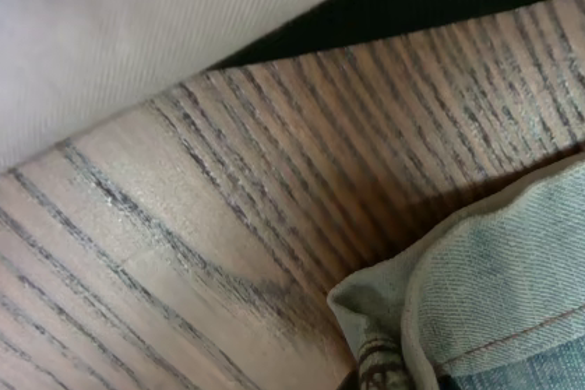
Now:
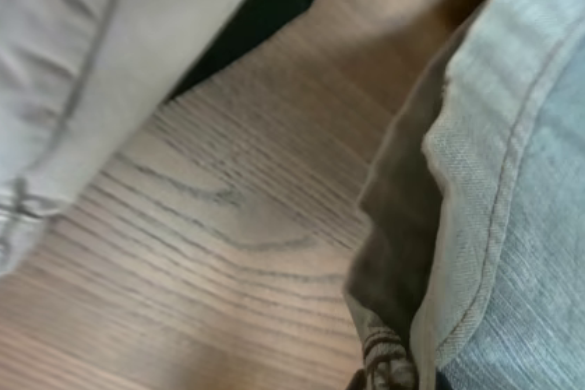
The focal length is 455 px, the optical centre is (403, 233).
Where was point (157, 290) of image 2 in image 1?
out of view
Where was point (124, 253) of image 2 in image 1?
[9, 345]
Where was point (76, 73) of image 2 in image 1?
out of view
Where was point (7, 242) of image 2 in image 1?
out of view
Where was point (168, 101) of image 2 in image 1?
[226, 65]
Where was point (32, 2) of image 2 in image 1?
out of view
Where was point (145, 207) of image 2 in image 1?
[89, 269]
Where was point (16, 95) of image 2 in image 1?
out of view
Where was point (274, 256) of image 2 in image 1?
out of view
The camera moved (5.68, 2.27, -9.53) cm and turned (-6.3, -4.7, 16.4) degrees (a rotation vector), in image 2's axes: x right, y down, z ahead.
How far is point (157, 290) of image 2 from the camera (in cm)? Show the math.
Same point in image 1: out of view, so can't triangulate
Estimated depth ≈ 20.1 cm
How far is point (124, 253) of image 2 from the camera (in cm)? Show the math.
Same point in image 1: (9, 345)
Lens distortion: too large to triangulate
Estimated depth ≈ 19.1 cm
